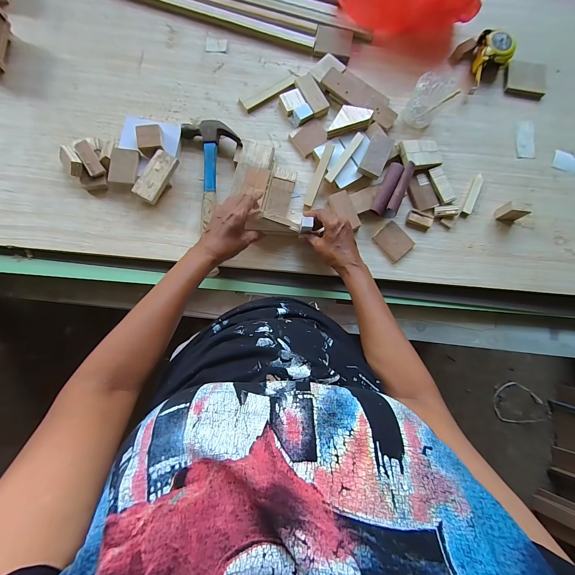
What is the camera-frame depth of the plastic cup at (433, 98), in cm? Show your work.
Edges: (453, 71), (404, 122)
Real span across the view: about 13.4 cm
Span in pixels = sqrt((453 - 404)^2 + (122 - 71)^2) = 71 px
Focal length: about 280 px
Depth = focal length * real span / span in pixels = 280 * 13.4 / 71 = 52.8 cm
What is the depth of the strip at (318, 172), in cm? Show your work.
Edges: (332, 143), (305, 208)
Real span across the view: about 13.1 cm
Span in pixels = sqrt((332 - 305)^2 + (208 - 143)^2) = 70 px
Depth = focal length * real span / span in pixels = 280 * 13.1 / 70 = 52.4 cm
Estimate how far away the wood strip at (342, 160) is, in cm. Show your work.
Edges: (361, 133), (326, 181)
Real span across the view: about 11.1 cm
Span in pixels = sqrt((361 - 326)^2 + (181 - 133)^2) = 59 px
Depth = focal length * real span / span in pixels = 280 * 11.1 / 59 = 52.7 cm
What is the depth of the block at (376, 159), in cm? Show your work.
Edges: (385, 135), (367, 176)
Real span across the view: about 8.3 cm
Span in pixels = sqrt((385 - 367)^2 + (176 - 135)^2) = 45 px
Depth = focal length * real span / span in pixels = 280 * 8.3 / 45 = 51.6 cm
